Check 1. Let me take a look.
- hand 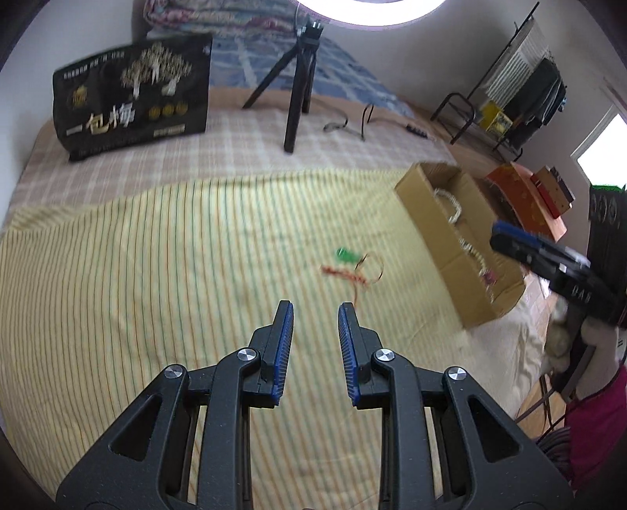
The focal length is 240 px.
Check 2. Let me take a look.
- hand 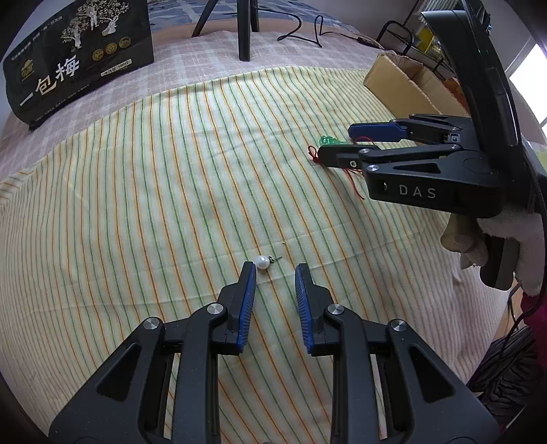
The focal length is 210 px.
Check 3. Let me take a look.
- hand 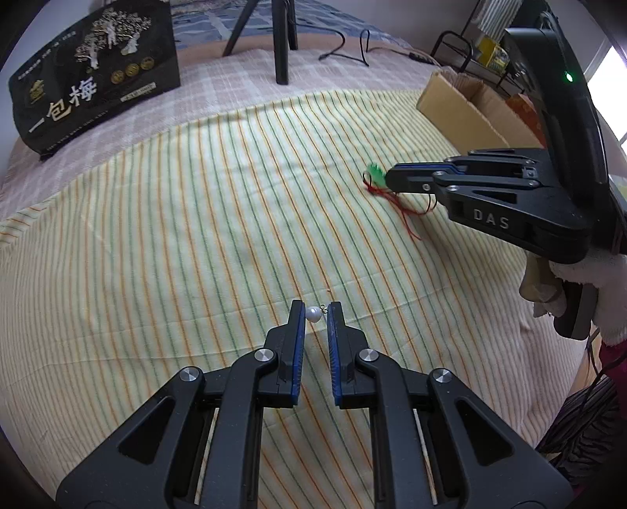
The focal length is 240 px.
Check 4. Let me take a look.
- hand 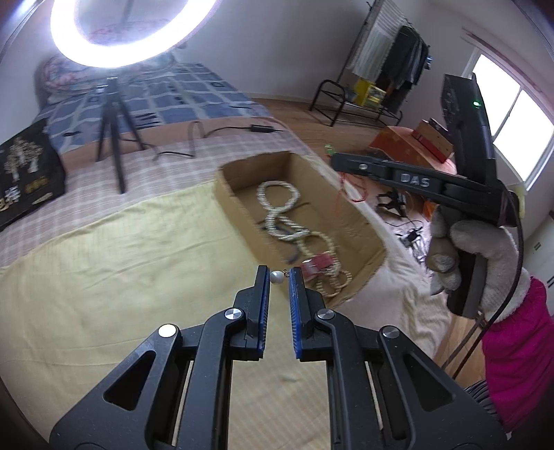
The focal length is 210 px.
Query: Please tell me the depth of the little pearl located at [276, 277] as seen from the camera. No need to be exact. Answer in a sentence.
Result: It's about 12 centimetres away.
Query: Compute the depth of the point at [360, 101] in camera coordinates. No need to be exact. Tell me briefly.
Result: 183 centimetres or so.
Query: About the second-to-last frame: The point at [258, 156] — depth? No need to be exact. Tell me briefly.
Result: Somewhere near 18 centimetres.
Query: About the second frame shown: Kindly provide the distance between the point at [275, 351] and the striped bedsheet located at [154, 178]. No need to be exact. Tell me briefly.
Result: Around 15 centimetres, point to point.
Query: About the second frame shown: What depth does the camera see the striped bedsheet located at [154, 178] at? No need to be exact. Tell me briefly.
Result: Roughly 14 centimetres from the viewpoint.
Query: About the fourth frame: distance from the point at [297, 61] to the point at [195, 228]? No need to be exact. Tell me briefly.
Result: 196 centimetres
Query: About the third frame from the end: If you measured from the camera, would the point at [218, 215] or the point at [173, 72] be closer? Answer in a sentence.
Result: The point at [218, 215] is closer to the camera.
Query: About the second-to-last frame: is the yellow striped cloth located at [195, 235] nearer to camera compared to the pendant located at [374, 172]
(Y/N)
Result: Y
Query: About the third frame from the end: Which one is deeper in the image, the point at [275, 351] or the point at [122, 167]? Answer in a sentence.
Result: The point at [122, 167] sits farther back.
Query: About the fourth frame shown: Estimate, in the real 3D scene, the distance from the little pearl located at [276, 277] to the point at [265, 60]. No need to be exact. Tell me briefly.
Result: Estimated: 190 centimetres.
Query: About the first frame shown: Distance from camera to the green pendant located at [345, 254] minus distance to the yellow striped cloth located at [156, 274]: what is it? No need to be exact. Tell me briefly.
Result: Just about 8 centimetres.
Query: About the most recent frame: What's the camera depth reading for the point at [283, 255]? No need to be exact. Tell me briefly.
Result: 31 centimetres.
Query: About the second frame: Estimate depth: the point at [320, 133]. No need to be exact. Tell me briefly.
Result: About 19 centimetres from the camera.
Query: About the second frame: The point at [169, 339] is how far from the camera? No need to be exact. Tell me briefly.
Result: Maybe 6 centimetres.
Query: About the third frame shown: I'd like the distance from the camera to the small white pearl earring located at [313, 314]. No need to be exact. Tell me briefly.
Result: Approximately 12 centimetres.
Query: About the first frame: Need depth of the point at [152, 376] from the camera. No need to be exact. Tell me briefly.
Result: 15 centimetres, roughly.
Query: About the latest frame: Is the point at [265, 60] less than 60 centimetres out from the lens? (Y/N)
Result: N
